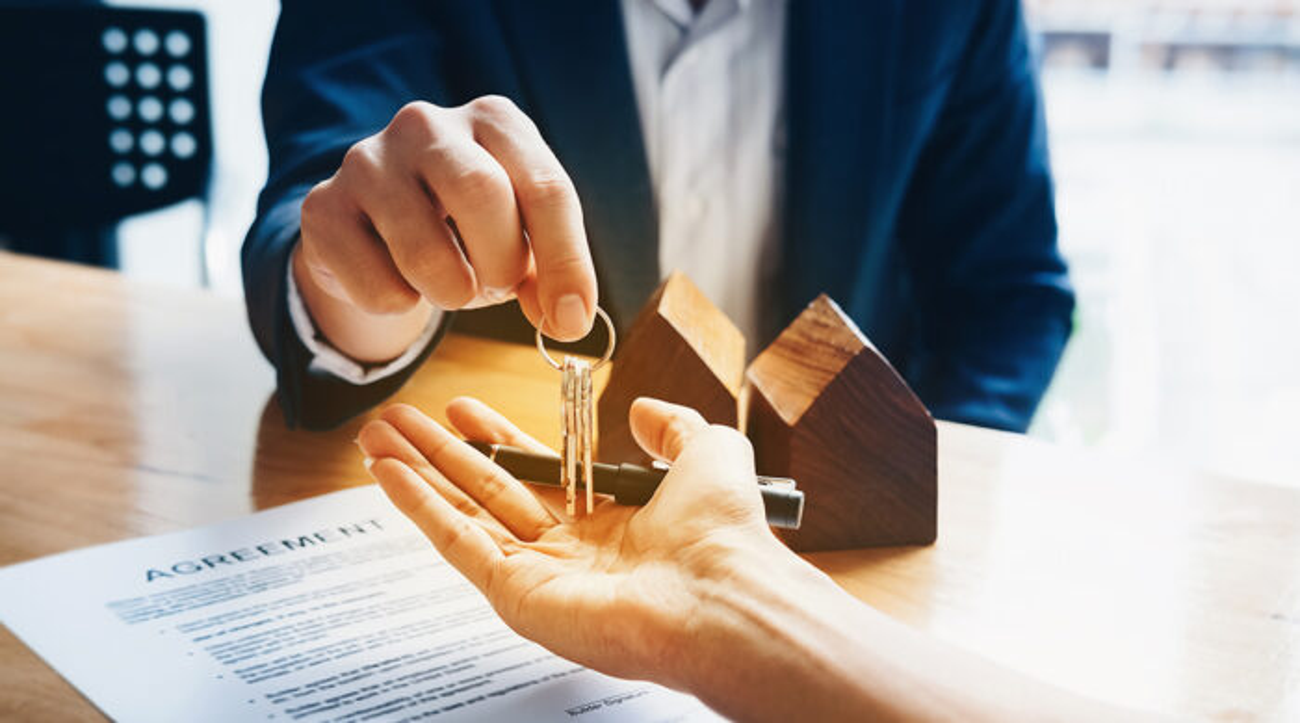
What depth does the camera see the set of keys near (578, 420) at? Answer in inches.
24.2 in, roughly.
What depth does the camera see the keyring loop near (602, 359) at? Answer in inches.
25.4 in, roughly.
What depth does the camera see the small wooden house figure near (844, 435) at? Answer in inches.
24.7 in, roughly.
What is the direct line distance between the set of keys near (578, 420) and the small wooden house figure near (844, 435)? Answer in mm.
It comes to 97 mm.
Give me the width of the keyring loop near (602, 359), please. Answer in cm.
About 2.8 cm.
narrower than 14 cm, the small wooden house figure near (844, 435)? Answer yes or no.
Yes.
